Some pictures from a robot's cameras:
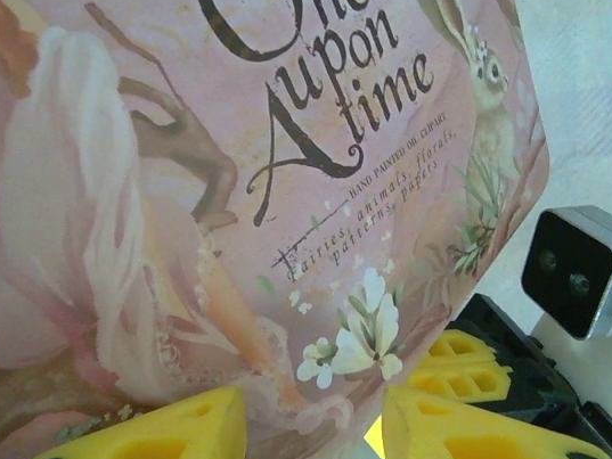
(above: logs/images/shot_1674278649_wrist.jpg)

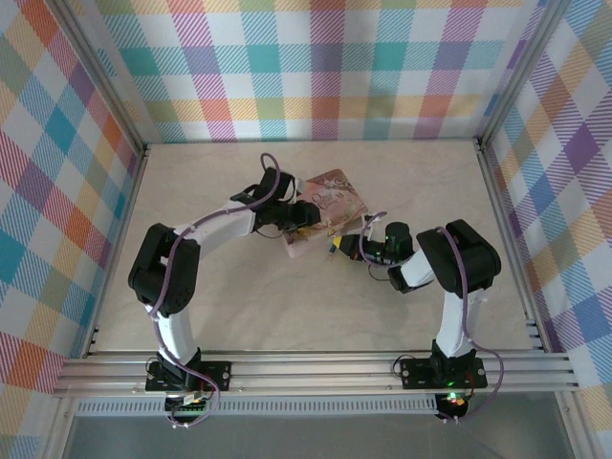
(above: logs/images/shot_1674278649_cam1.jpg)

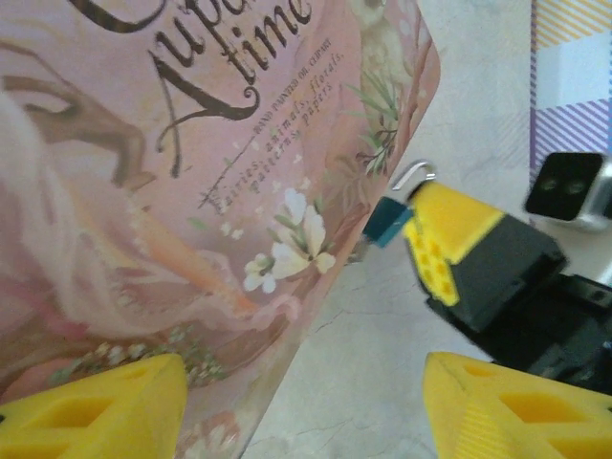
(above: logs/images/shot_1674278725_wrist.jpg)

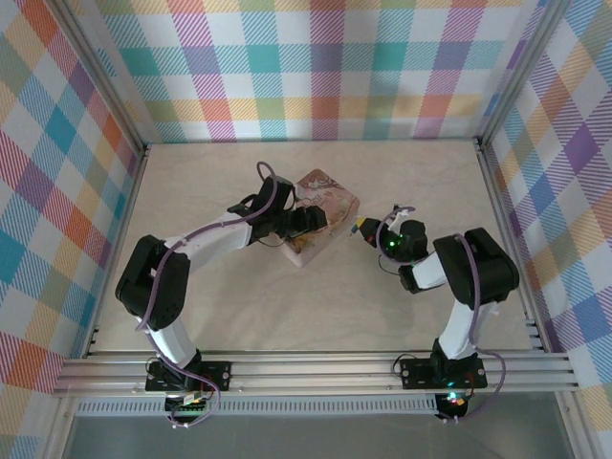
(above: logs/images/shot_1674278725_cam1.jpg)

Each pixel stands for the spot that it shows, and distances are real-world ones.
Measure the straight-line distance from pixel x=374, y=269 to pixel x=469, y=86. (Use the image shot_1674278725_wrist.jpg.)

about 9 inches

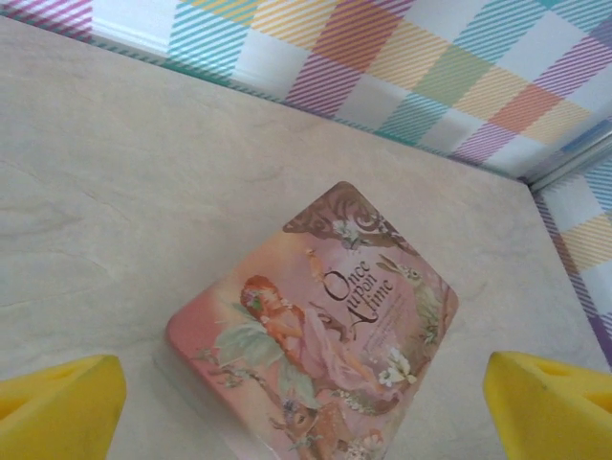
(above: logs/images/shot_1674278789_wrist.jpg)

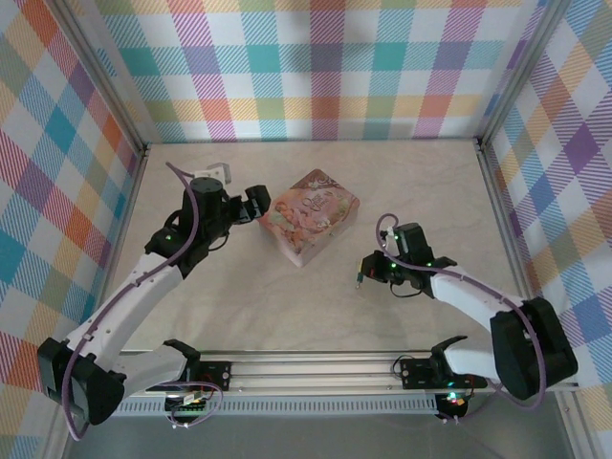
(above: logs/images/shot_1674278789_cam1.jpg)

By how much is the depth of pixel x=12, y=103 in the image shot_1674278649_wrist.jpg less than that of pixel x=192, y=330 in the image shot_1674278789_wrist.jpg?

7 inches

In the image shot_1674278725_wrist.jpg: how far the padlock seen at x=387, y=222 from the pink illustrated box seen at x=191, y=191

about 5 inches

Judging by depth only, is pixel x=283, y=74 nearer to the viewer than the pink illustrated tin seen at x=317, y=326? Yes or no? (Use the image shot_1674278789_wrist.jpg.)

no

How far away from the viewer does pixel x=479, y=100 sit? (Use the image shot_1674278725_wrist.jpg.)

about 16 inches

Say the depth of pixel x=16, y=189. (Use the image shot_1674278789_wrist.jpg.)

about 13 inches

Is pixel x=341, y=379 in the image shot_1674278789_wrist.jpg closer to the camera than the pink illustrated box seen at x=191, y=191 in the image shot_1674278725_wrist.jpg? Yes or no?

no

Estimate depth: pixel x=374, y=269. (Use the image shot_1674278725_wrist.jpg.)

about 12 inches

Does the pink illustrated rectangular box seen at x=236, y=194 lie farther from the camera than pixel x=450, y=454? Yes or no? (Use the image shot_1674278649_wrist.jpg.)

yes

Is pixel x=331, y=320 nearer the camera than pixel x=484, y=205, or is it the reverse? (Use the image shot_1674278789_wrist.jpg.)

pixel x=331, y=320

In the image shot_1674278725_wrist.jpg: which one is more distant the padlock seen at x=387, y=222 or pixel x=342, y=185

the padlock seen at x=387, y=222

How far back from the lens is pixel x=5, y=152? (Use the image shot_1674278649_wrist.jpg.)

about 3 inches

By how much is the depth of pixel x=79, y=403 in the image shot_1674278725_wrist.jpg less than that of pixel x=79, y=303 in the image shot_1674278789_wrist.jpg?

9 inches

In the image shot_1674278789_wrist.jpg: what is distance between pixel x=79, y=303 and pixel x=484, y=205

about 25 inches

